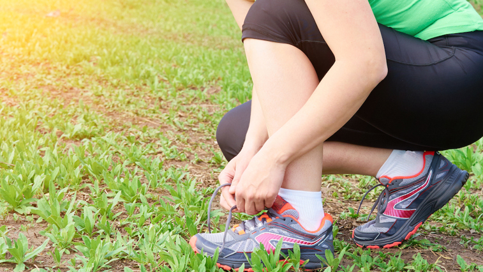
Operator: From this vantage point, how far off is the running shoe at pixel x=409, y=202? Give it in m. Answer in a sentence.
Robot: The estimated depth of the running shoe at pixel x=409, y=202 from the camera is 1.183 metres.
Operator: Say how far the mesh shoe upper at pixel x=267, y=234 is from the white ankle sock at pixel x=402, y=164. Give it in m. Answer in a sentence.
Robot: Measured point to point, the mesh shoe upper at pixel x=267, y=234 and the white ankle sock at pixel x=402, y=164 are 0.290 metres apart.
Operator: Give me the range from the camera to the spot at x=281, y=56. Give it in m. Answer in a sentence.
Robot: In camera coordinates, the spot at x=281, y=56 has a depth of 1.036 metres.
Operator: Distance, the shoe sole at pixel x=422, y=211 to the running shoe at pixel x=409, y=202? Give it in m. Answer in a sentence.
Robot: The 3D distance between the shoe sole at pixel x=422, y=211 and the running shoe at pixel x=409, y=202 comes to 0.033 metres.
